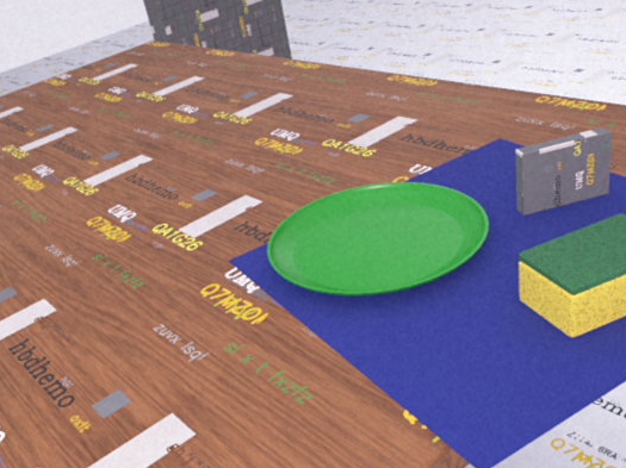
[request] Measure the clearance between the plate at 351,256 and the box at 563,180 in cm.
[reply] 3.2 centimeters
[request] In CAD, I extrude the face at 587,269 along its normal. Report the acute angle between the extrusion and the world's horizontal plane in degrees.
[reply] 90 deg
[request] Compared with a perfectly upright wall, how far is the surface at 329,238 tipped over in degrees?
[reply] 90 deg
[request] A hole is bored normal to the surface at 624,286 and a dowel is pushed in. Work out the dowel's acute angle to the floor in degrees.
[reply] 1 deg
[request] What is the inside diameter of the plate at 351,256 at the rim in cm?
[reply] 17.8 centimeters
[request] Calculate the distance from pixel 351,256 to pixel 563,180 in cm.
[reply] 18.5 centimeters
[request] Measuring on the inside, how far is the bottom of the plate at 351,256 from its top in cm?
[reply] 1.1 centimeters
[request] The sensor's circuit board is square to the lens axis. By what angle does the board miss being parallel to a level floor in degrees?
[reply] 62 deg
